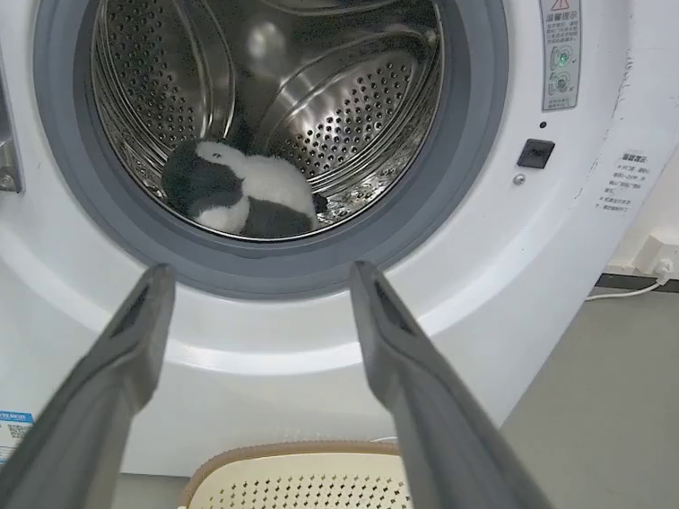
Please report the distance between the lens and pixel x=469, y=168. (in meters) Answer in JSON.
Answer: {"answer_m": 0.362}
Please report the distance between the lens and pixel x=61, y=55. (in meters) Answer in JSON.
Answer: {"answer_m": 0.267}
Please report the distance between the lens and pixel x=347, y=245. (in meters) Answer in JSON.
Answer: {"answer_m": 0.419}
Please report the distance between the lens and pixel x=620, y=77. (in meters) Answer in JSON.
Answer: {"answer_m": 0.323}
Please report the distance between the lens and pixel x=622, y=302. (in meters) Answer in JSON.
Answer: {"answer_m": 1.146}
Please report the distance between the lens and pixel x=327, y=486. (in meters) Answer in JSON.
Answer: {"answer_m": 0.502}
